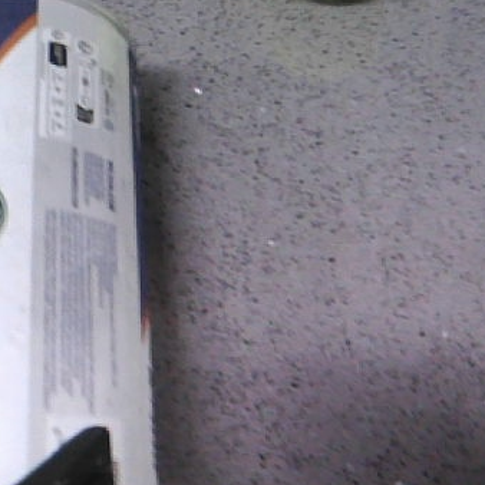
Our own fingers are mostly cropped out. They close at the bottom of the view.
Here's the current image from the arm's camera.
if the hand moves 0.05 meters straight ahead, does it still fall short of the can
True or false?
true
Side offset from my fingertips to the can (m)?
0.089 meters left
